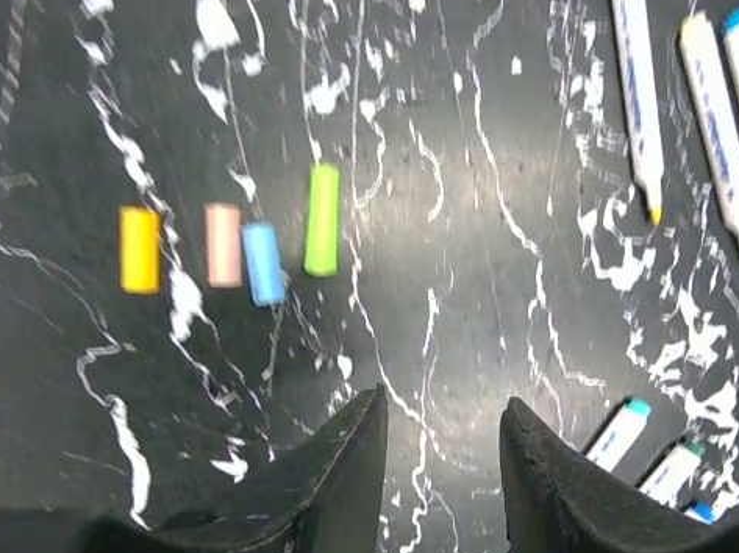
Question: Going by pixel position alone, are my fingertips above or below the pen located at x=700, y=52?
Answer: below

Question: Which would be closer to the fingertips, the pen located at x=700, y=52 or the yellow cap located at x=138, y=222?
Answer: the yellow cap

